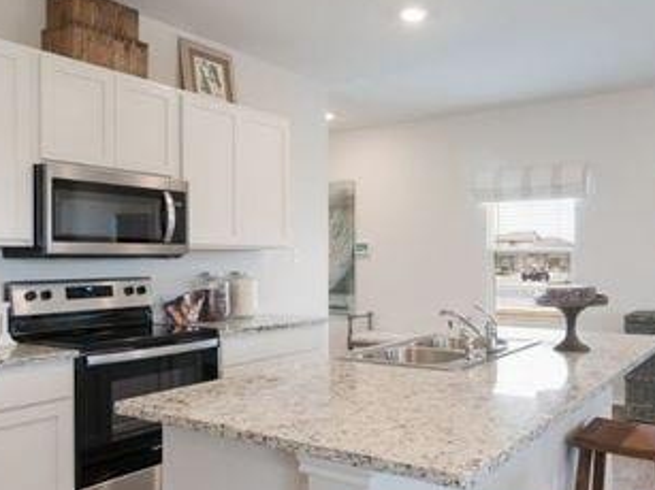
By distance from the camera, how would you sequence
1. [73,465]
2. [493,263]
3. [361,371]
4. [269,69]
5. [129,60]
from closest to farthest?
[361,371] → [73,465] → [129,60] → [269,69] → [493,263]

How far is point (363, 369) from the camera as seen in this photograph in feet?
6.86

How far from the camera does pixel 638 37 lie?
11.8ft

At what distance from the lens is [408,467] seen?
3.77 ft

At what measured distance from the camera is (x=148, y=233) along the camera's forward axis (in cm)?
331

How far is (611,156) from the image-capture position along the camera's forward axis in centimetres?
484

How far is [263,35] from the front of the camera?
3842 mm

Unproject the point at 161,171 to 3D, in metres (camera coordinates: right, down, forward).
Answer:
(-0.83, -0.37, 3.38)

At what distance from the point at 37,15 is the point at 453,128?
3587 mm

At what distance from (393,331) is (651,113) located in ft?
9.90

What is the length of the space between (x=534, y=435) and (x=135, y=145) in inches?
99.1

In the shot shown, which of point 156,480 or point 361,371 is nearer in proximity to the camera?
point 361,371

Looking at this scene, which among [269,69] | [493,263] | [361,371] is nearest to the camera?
[361,371]

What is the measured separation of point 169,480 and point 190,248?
1.90 metres

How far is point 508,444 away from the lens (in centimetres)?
124

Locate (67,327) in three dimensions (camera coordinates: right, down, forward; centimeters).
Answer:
(-121, 39, 318)

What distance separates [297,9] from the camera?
343 cm

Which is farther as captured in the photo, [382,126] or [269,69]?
[382,126]

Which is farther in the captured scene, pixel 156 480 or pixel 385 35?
pixel 385 35

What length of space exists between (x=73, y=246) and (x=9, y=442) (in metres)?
0.85

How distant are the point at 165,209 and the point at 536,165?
3.27 m

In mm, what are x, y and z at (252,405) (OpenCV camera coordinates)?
(-179, 406, 1621)

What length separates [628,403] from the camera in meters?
4.36
